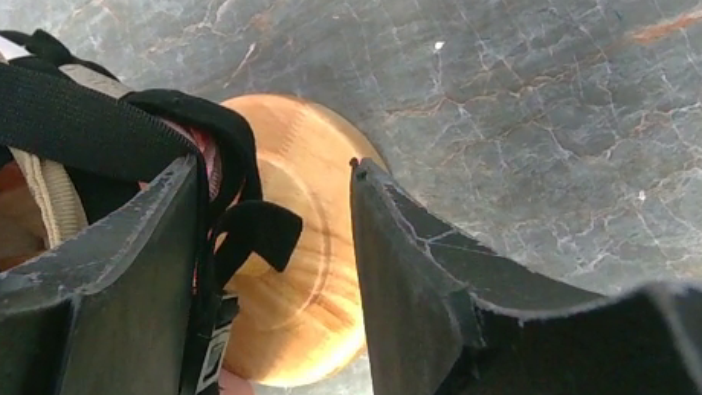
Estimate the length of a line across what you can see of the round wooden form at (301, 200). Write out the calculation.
Physical size: about 14.3 cm
Edges: (301, 99), (303, 383)
Size in pixels = sqrt((303 - 301)^2 + (383 - 99)^2) = 284 px
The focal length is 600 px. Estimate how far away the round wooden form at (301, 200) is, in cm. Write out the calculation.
Distance from the camera = focal length * physical size / size in pixels = 600 * 14.3 / 284 = 30.2 cm
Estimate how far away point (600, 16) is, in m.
0.25
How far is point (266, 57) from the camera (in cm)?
34.0
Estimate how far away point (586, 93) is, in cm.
24.9
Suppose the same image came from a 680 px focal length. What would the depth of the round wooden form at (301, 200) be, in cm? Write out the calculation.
Distance from the camera = focal length * physical size / size in pixels = 680 * 14.3 / 284 = 34.2 cm
